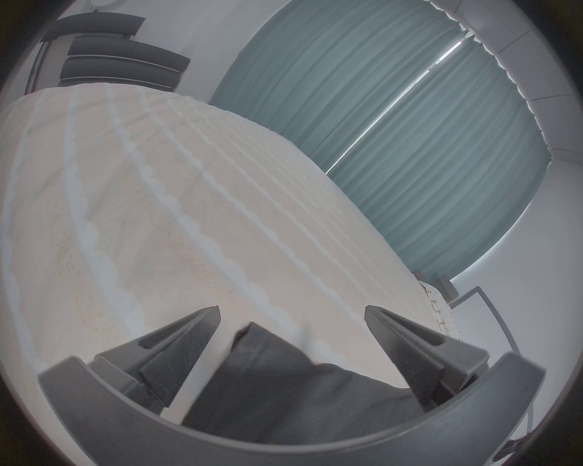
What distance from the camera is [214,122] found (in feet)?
1.08

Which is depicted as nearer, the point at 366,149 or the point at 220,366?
the point at 220,366

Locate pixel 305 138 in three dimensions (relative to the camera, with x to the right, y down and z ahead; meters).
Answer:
(0.125, -0.841, 1.268)

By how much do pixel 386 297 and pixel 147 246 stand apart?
43.2cm

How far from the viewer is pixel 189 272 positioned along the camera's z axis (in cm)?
10.0

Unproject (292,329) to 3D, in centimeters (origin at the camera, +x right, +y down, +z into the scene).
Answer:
(0.1, 8.5, 12.5)

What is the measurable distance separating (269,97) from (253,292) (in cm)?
175.5

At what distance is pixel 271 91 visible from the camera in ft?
3.89

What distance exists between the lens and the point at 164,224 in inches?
4.22

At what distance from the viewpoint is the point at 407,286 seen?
62.1 cm

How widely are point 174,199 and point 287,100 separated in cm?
158.7

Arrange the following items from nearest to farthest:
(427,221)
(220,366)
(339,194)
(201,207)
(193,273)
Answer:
(220,366) → (193,273) → (201,207) → (339,194) → (427,221)

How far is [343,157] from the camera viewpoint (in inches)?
47.95

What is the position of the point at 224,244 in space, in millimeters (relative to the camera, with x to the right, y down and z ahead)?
(-61, 10, 139)

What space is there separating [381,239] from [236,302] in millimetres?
987

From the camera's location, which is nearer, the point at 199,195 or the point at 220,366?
the point at 220,366

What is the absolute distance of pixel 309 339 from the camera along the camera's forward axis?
128mm

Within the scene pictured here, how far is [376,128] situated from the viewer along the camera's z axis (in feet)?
3.39

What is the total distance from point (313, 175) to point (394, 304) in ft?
1.88

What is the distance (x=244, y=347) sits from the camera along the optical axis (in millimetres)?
86

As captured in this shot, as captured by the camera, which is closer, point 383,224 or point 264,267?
point 264,267

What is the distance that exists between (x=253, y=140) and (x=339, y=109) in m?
1.11

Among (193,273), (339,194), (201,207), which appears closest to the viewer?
(193,273)
